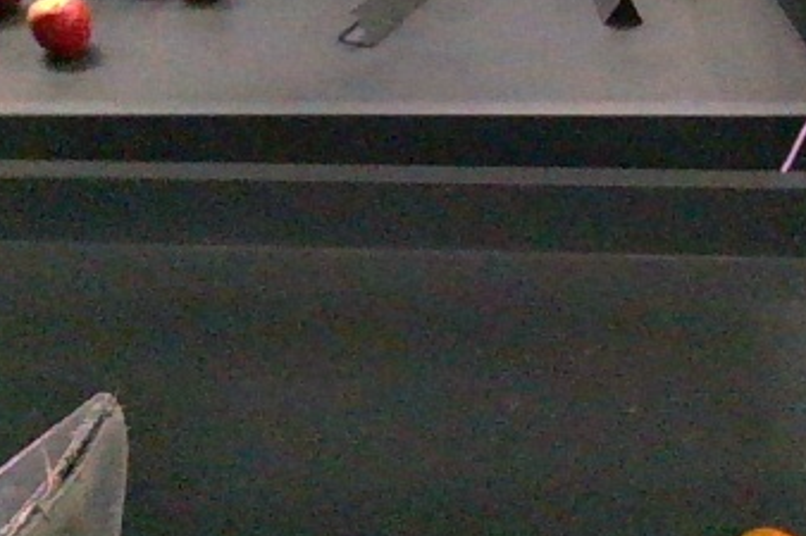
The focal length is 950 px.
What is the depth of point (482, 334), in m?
0.74
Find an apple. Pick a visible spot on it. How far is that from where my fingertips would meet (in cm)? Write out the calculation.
Where the fingertips would meet: at (511, 436), depth ~ 10.0 cm
Apple: at (58, 20), depth ~ 114.4 cm
Forward = object depth - fingertip depth = 114.4 - 10.0 = 104.4 cm
Right of the fingertips ~ -46.6 cm
Down from the fingertips ~ -26.9 cm
Total distance = sqrt(forward**2 + right**2 + down**2) = sqrt(104.4**2 + (-46.6)**2 + (-26.9)**2) = 117.5 cm
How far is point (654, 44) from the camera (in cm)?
117.3
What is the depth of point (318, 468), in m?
0.63
